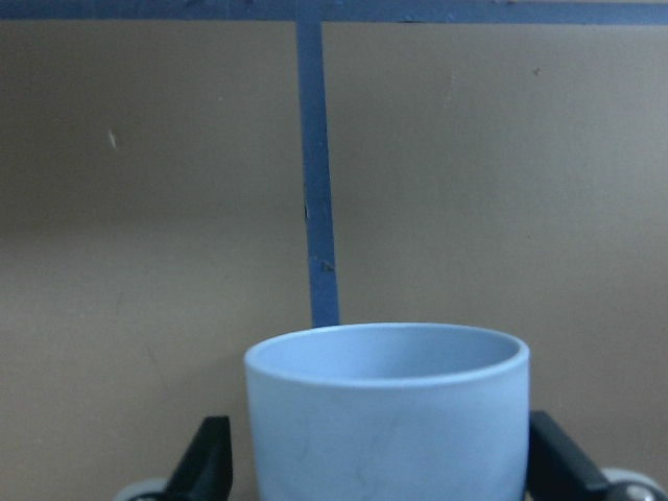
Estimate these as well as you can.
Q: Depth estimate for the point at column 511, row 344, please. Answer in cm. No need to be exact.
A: 19
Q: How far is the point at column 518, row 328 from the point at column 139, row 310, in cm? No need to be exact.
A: 14
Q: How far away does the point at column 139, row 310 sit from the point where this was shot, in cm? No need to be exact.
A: 17
